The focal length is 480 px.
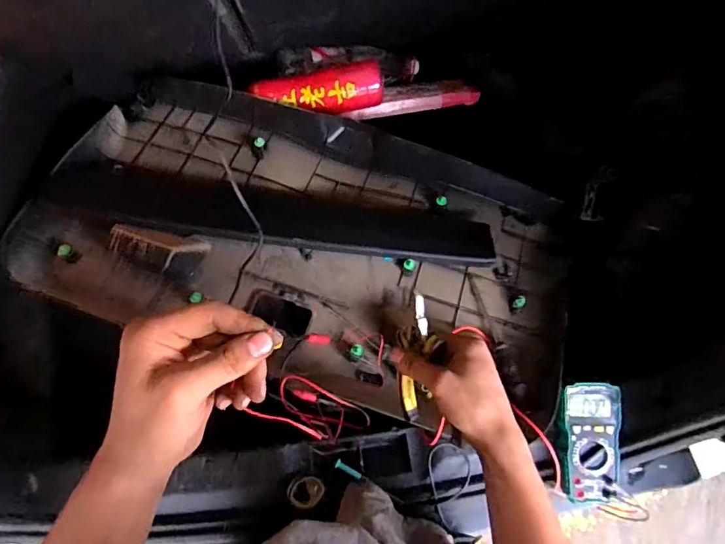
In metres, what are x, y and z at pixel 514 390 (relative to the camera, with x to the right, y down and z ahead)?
(0.221, 0.172, 0.712)

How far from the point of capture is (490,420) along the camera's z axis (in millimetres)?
413

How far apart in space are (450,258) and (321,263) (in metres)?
0.219

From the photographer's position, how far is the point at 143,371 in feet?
0.896

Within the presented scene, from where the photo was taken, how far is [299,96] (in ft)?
3.014

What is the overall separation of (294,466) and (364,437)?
0.113 meters

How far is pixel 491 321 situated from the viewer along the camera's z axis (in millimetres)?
798

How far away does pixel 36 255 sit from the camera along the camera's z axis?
2.452ft

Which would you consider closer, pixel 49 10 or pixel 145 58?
pixel 49 10

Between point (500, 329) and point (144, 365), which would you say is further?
point (500, 329)

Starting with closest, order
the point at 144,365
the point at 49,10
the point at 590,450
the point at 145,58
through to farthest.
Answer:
the point at 144,365, the point at 590,450, the point at 49,10, the point at 145,58

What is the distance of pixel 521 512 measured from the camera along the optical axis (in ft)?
1.286

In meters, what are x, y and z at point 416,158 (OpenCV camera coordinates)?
(0.105, -0.219, 0.937)

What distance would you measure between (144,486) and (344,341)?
0.481 meters

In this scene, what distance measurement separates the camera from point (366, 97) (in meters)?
0.940

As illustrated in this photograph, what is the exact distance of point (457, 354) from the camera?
445mm

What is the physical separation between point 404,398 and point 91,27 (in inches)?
32.59

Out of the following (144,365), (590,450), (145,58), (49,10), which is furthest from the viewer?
(145,58)

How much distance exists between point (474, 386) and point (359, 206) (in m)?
0.517

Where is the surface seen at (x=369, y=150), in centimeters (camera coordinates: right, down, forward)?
(1.4, -23.7, 94.0)

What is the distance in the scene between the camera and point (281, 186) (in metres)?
0.875

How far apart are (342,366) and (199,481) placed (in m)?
0.267

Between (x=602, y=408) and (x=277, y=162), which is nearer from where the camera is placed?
(x=602, y=408)
